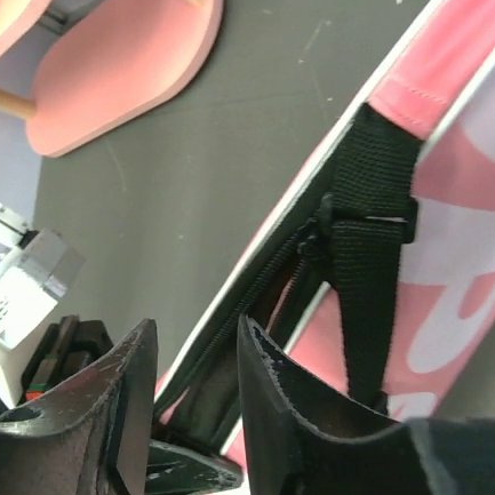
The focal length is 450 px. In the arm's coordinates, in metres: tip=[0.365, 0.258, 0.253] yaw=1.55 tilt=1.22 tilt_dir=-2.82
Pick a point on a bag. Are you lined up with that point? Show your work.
Bag: at (381, 269)
Going straight down, the gripper lands at: (422, 348)
Gap right in the picture ≈ 0.050 m (measured parallel to the ground, though from here the point appears left of the landing spot)
Gap up in the picture ≈ 0.019 m
Picture right, in the arm's axes = (cos(yaw), sin(yaw)) = (cos(1.55), sin(1.55)) = (0.021, 1.000)
Picture up, in the arm's axes = (-sin(yaw), cos(yaw)) = (-1.000, 0.021)
Move = gap right × picture right + gap up × picture up = 0.050 × (0.021, 1.000) + 0.019 × (-1.000, 0.021) = (-0.018, 0.050) m
Goal = tip + move = (0.365, 0.258) + (-0.018, 0.050) = (0.347, 0.308) m
Distance to move = √((-0.018)² + 0.050²) = 0.053 m
Lined up (within 0.02 m)? 0.053 ≥ 0.02, so no
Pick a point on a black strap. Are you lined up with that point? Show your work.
Black strap: at (370, 205)
Going straight down, the gripper lands at: (422, 348)
Gap right in the picture ≈ 0.052 m (measured parallel to the ground, though from here the point appears left of the landing spot)
Gap up in the picture ≈ 0.037 m
Picture right, in the arm's axes = (cos(yaw), sin(yaw)) = (cos(1.55), sin(1.55)) = (0.021, 1.000)
Picture up, in the arm's axes = (-sin(yaw), cos(yaw)) = (-1.000, 0.021)
Move = gap right × picture right + gap up × picture up = 0.052 × (0.021, 1.000) + 0.037 × (-1.000, 0.021) = (-0.036, 0.053) m
Goal = tip + move = (0.365, 0.258) + (-0.036, 0.053) = (0.329, 0.311) m
Distance to move = √((-0.036)² + 0.053²) = 0.064 m
Lined up (within 0.02 m)? 0.064 ≥ 0.02, so no
